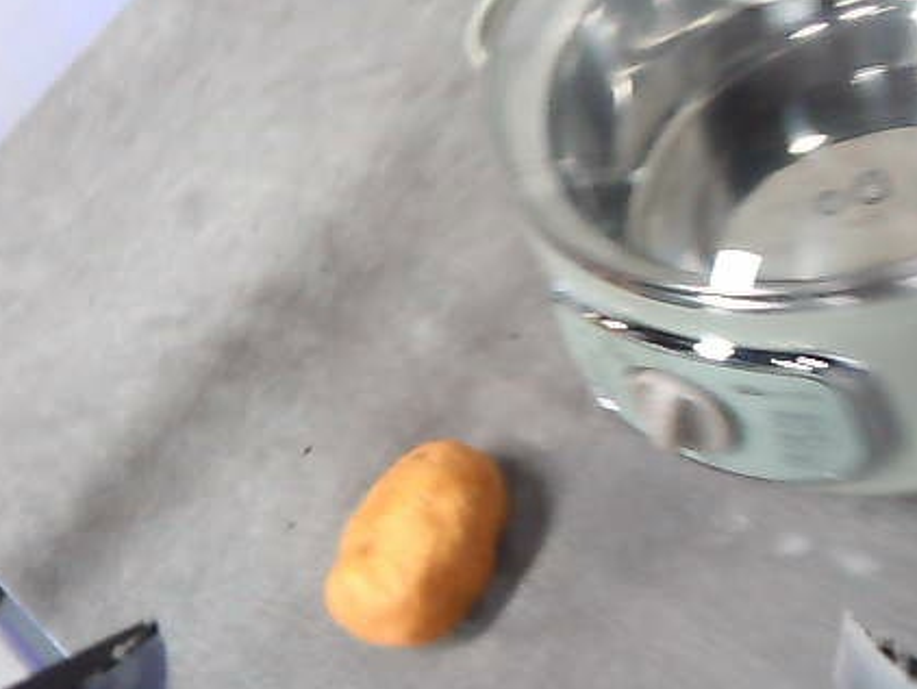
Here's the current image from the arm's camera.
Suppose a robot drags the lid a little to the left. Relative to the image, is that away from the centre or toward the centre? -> Toward the centre
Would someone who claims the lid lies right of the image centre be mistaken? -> No
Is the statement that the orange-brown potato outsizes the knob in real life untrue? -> No
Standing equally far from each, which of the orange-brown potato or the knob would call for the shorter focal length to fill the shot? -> The orange-brown potato
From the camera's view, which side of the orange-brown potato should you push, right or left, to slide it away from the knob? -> Right
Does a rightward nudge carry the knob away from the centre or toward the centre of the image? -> Away from the centre
